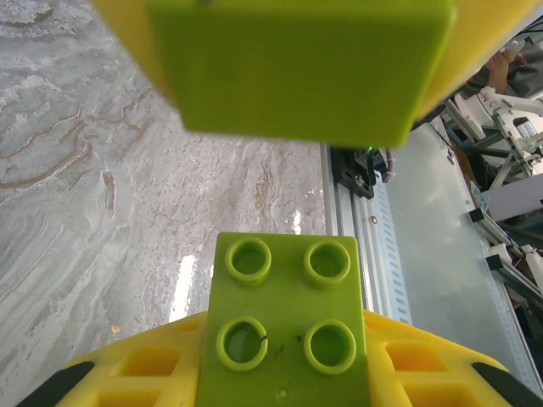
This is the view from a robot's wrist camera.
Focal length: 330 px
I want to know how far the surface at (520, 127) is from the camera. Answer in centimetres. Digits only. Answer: 347.2
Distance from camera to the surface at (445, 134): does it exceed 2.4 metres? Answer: No
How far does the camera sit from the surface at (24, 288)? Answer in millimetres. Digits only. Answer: 144
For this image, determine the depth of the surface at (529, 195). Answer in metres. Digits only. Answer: 2.866
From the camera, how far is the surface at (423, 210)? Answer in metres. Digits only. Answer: 0.552
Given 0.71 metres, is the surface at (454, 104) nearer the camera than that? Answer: No
